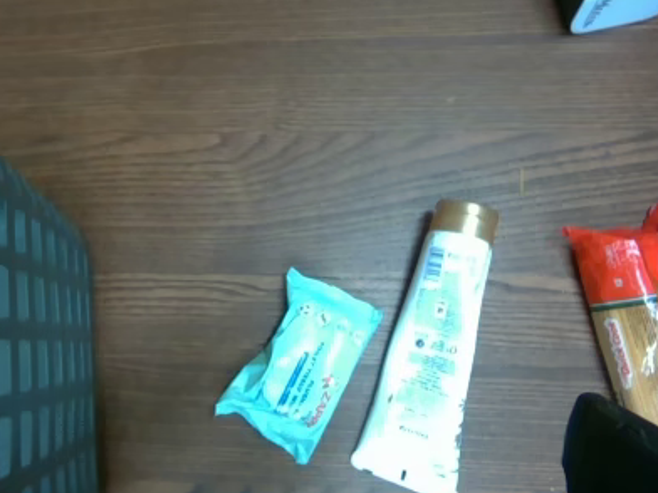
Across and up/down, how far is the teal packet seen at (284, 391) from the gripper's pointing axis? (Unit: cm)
right 1.1 cm, down 20.9 cm
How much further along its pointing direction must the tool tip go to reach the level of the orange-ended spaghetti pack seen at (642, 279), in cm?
about 26.4 cm
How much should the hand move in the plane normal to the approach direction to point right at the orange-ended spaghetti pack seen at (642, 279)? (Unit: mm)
right 268 mm, down 130 mm
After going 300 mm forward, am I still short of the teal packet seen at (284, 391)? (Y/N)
N
